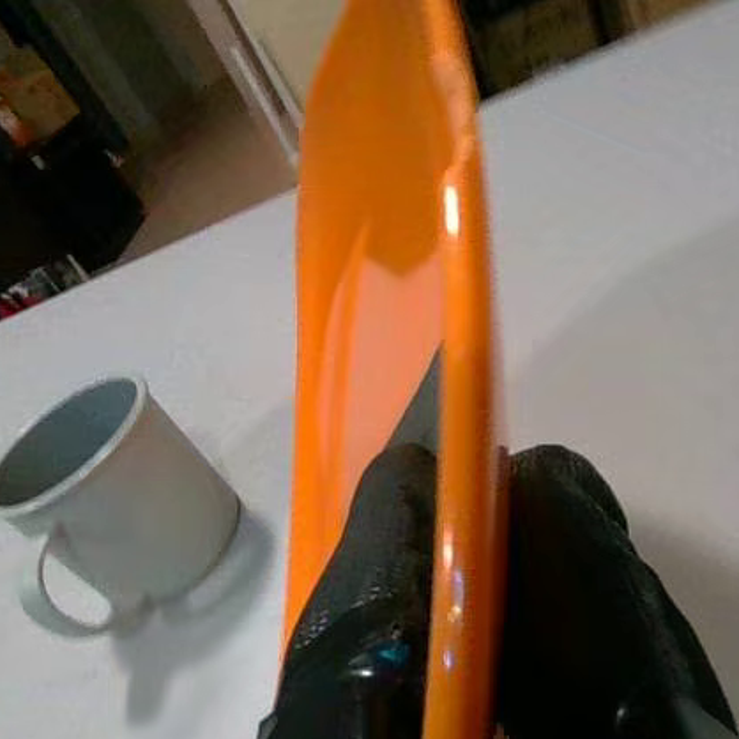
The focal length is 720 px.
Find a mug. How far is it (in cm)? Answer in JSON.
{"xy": [103, 478], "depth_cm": 28.4}
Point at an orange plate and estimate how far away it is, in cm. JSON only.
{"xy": [393, 243], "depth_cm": 17.5}
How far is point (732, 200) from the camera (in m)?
0.36
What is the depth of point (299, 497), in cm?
24.2
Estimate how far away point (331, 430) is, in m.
0.23
